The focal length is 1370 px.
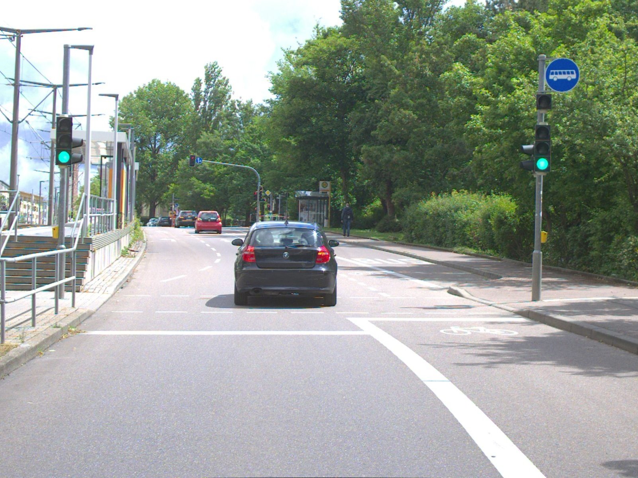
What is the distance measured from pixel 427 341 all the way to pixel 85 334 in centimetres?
430

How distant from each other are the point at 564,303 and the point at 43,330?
400 inches

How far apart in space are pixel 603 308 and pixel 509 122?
44.5 feet

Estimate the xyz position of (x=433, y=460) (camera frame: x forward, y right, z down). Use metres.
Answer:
(8.61, 0.72, 1.39)

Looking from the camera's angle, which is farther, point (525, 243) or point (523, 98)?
point (525, 243)

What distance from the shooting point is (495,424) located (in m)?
10.1

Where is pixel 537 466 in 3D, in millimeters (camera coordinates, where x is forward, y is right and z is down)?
(8355, 1332, 1381)

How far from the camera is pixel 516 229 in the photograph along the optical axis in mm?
43505

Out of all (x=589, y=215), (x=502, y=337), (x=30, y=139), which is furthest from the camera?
(x=30, y=139)

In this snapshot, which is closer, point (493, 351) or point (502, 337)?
point (493, 351)

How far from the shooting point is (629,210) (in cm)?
3011

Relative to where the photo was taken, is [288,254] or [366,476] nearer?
[366,476]

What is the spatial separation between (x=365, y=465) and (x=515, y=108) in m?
26.2

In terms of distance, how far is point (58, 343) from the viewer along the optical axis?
607 inches

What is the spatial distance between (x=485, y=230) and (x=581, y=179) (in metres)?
17.3

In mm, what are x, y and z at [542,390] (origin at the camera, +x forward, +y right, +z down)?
(12146, 1984, 1334)

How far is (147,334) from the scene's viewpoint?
17.2 meters

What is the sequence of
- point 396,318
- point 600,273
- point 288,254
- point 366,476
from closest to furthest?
point 366,476 < point 396,318 < point 288,254 < point 600,273

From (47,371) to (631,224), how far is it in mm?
20879

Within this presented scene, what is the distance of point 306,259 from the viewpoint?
70.7 ft

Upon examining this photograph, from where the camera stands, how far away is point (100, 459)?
8.49 metres

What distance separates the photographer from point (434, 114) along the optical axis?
67.1 m

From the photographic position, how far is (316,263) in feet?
70.7
